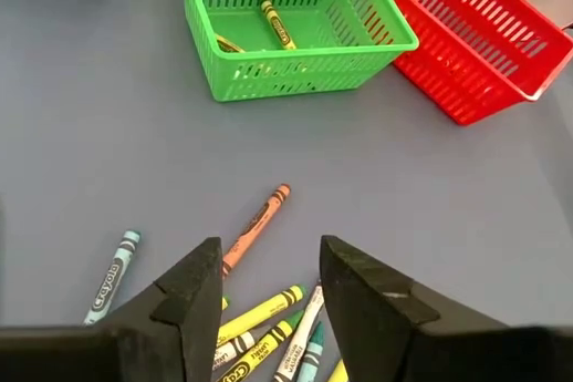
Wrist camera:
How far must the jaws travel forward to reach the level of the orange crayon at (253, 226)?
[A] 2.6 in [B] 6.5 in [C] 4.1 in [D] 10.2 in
C
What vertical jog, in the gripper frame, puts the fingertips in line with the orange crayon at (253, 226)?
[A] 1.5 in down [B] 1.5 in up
A
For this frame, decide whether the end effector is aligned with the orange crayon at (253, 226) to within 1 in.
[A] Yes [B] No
B
